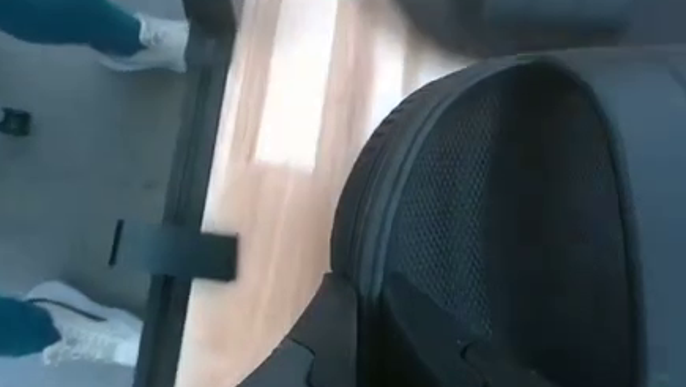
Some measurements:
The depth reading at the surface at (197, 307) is 0.258 m.
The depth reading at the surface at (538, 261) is 0.141 m.
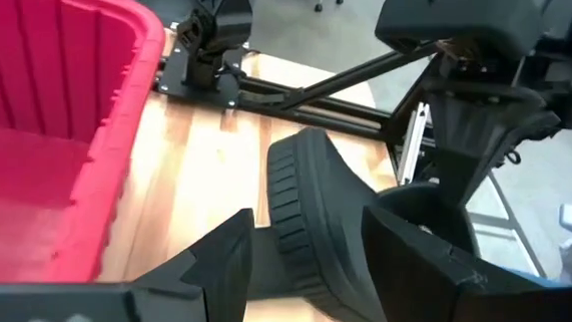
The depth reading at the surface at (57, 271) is 0.150 m.
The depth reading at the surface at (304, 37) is 2.352 m.
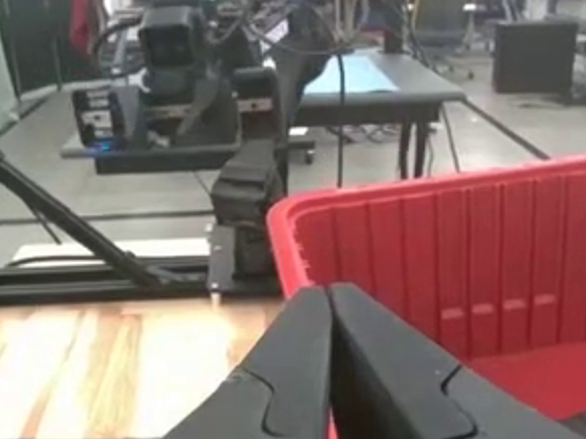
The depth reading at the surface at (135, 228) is 2.858 m.
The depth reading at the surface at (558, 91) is 4.858 m.
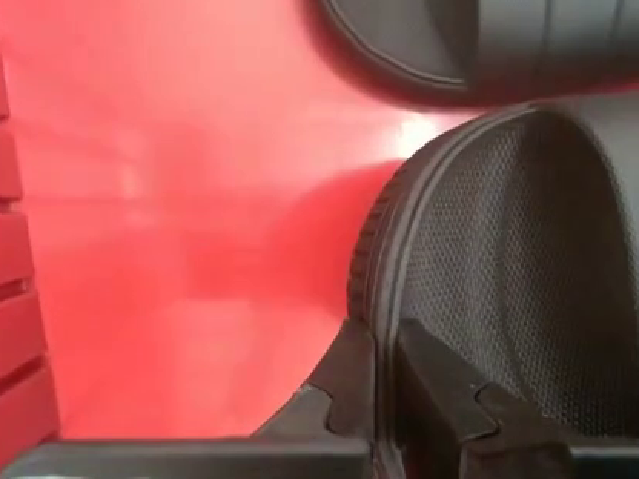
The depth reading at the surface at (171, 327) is 0.212 m.
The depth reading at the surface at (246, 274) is 0.213 m.
